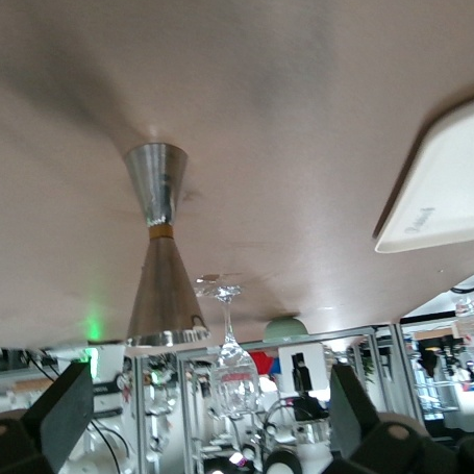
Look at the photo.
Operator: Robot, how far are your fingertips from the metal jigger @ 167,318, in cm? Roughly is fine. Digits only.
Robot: 5
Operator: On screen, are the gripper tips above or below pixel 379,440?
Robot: above
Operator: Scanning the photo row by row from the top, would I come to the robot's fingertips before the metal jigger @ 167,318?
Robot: no
